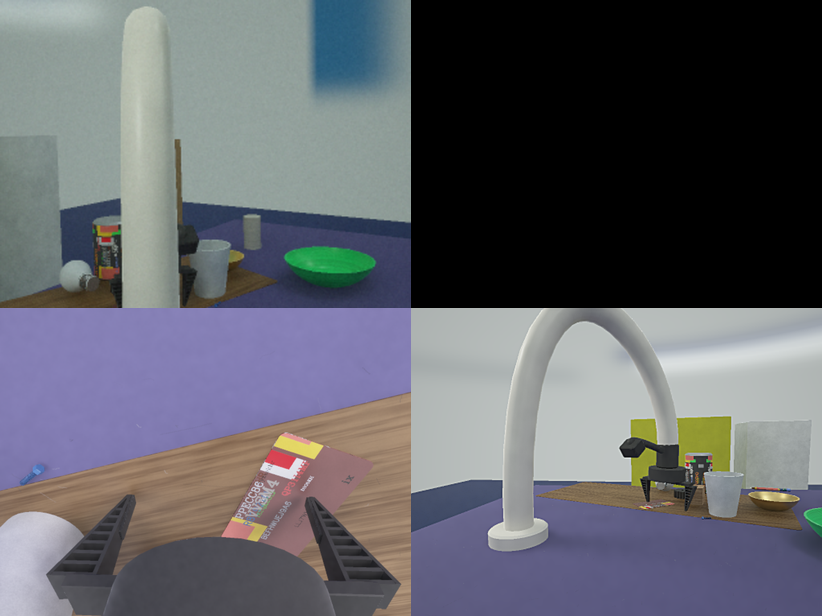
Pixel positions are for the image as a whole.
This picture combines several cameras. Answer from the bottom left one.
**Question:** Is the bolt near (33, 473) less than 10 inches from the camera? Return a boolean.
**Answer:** true

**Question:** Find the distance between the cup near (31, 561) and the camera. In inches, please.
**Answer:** around 5.8 inches

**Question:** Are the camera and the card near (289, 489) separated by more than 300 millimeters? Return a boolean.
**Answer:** false

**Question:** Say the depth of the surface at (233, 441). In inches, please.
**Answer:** around 5.8 inches

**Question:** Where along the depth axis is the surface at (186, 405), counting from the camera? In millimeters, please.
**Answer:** around 138 millimeters

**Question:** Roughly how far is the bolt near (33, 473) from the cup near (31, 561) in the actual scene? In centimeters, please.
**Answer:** around 4.4 centimeters

